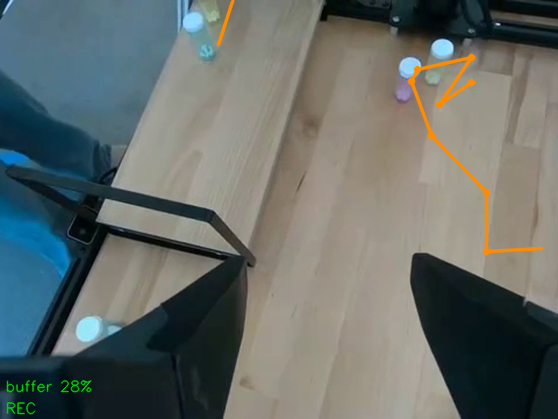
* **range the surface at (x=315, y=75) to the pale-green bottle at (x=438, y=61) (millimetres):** 173
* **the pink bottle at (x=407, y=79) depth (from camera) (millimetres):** 470
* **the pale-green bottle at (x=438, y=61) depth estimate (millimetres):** 475
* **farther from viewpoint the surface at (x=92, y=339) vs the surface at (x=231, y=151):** surface at (x=231, y=151)
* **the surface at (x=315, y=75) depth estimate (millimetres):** 554
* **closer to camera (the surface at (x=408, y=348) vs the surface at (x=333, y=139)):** surface at (x=408, y=348)
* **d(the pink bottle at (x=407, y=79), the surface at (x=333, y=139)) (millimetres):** 122
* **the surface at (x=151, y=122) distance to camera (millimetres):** 512
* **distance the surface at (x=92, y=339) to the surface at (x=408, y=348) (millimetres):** 344
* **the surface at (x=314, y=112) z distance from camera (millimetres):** 533
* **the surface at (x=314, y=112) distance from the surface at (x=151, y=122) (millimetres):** 224
